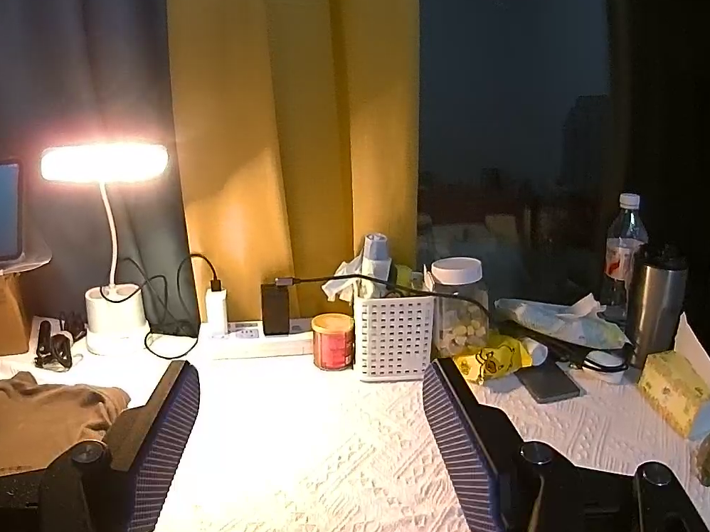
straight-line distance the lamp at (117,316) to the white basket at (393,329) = 41 centimeters
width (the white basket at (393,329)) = 10 centimeters
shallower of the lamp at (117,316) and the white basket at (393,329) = the white basket
